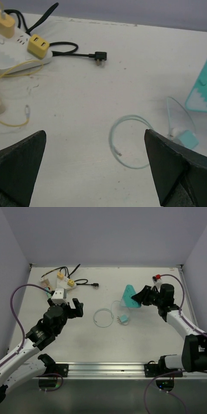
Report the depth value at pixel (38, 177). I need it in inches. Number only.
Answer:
12.8
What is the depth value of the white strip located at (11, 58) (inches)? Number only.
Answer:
14.9
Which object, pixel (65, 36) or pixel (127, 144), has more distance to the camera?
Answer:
pixel (65, 36)
